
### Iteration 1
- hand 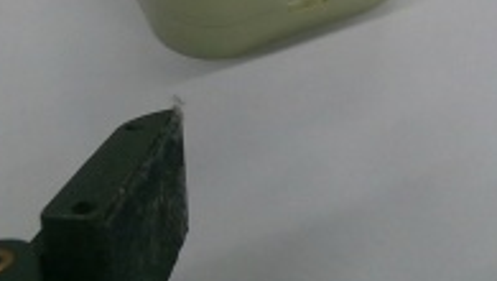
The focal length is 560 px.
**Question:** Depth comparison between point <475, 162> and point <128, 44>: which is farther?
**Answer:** point <128, 44>

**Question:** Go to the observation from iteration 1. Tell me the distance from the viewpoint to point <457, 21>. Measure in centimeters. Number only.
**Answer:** 17.6

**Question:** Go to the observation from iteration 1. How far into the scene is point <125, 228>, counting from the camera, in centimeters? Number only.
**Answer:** 7.4


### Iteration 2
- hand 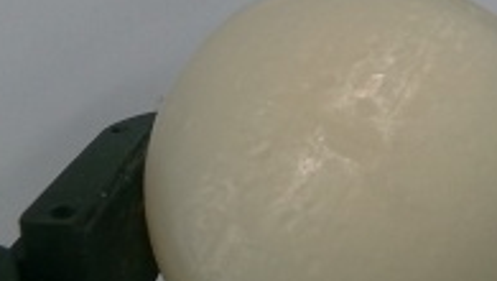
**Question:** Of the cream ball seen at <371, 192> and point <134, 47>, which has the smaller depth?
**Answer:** cream ball seen at <371, 192>

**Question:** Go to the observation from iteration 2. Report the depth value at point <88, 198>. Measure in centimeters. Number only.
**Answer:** 7.3

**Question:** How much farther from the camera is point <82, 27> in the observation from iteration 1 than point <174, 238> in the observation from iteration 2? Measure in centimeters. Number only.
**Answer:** 10.3

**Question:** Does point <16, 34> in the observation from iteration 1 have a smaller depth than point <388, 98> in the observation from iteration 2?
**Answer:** No.

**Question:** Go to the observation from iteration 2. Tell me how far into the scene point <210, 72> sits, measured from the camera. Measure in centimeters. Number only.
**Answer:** 7.8

